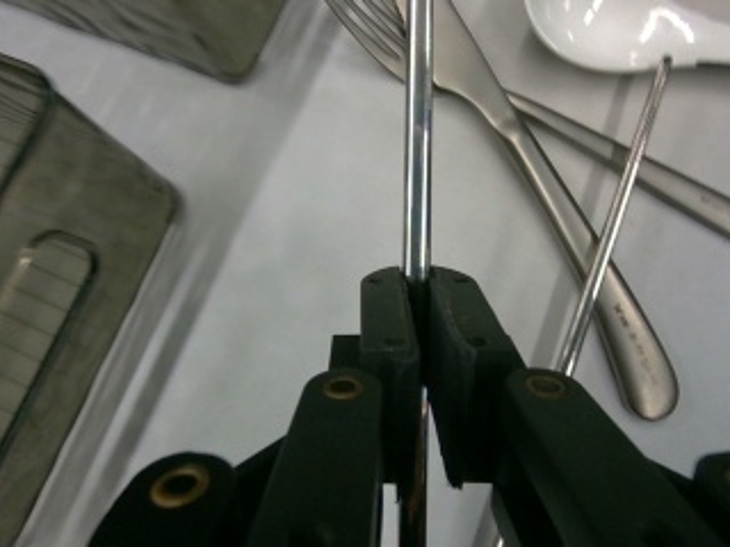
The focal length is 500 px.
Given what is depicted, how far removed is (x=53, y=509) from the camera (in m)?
0.177

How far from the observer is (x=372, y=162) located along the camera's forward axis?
0.189 m

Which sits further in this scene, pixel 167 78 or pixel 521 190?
pixel 167 78

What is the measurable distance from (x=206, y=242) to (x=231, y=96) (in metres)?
0.060

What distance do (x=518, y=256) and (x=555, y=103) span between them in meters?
0.061

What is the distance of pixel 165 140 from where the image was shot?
0.653ft

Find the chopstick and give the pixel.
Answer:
(416, 137)

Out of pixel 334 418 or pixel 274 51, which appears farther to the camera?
pixel 274 51

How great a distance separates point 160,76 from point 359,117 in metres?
0.085

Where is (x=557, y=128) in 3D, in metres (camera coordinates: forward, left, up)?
(0.181, -0.071, 0.053)

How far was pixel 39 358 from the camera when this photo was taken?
0.484ft

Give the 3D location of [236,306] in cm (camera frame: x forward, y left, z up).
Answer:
(18.4, 4.8, -1.2)

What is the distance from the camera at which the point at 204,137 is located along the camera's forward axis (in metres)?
0.197

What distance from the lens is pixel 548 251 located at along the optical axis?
0.176m

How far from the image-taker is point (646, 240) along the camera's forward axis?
6.82 inches

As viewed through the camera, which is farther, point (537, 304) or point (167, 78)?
point (167, 78)

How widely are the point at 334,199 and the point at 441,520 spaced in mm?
119

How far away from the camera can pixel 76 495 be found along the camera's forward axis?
17.8 centimetres
